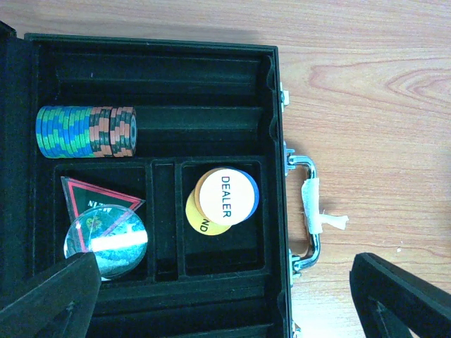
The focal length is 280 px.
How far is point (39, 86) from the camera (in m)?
0.203
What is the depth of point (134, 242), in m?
0.224
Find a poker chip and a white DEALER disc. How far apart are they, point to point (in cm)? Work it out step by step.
Poker chip: pixel (69, 132), depth ≈ 19.5 cm
White DEALER disc: pixel (227, 193), depth ≈ 23.2 cm
Gap across the image ≈ 12.3 cm
Depth gap = 23.2 - 19.5 = 3.7 cm
Distance = √(gap across the image² + depth gap²) = √(12.3² + 3.7²) = 12.8 cm
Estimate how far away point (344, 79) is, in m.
0.289
